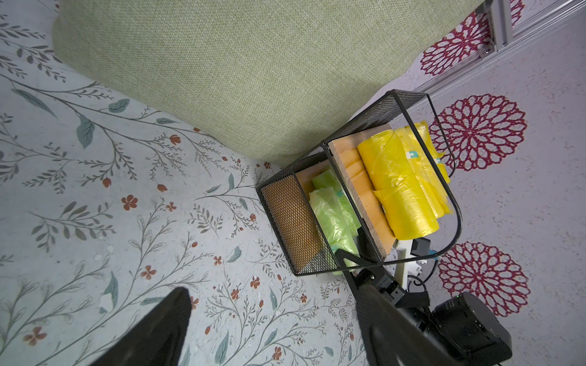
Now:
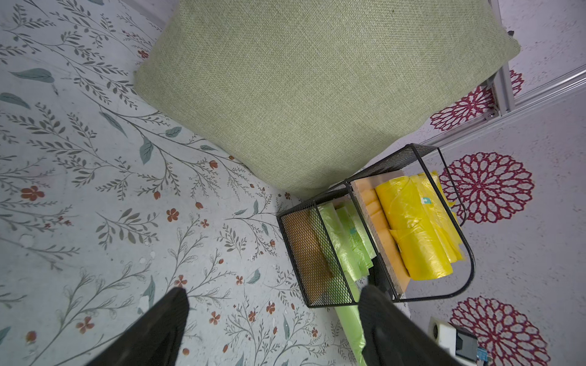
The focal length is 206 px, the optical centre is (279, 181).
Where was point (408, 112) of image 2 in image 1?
[390, 52]
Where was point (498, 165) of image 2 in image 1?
[491, 107]
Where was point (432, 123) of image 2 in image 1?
[423, 67]
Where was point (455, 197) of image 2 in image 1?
[445, 146]
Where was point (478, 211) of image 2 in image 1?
[468, 159]
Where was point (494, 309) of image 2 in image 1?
[480, 252]
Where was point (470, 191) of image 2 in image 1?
[460, 139]
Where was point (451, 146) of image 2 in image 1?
[442, 92]
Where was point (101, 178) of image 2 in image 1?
[28, 171]
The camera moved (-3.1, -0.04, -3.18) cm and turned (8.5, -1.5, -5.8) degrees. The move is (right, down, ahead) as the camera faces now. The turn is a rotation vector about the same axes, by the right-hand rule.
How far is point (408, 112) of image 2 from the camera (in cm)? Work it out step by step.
In image 1: (390, 52)
Lens distortion: small, but non-square pixels can throw off triangulation
Depth by eye ≈ 28.4 cm
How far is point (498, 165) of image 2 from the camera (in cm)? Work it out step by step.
In image 1: (491, 107)
Lens distortion: small
Without the rotation = (491, 107) rotated by (-8.5, 1.5, 5.8) degrees = (500, 160)
Disparity in y = 160 - 165 = -5 px, too small to triangulate
Depth by eye ≈ 59.7 cm
